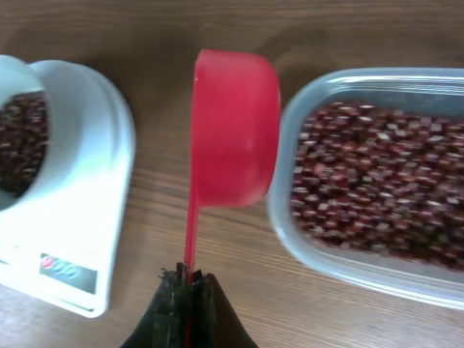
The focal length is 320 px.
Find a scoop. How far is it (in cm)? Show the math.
Position in the image: (235, 102)
Edges: (190, 161), (273, 166)
Span in pixels = √((273 − 190)² + (166 − 161)²) = 83 px
Actual span ≈ 2.5 cm
Distance from the camera = focal length × actual span ÷ span in pixels = 320 × 2.5 ÷ 83 = 9.6 cm
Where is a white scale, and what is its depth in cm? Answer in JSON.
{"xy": [46, 245], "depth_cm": 29.1}
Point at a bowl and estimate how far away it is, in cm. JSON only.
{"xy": [454, 93], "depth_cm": 16.6}
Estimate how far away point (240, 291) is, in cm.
25.8
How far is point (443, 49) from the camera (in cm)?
22.5
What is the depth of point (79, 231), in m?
0.279
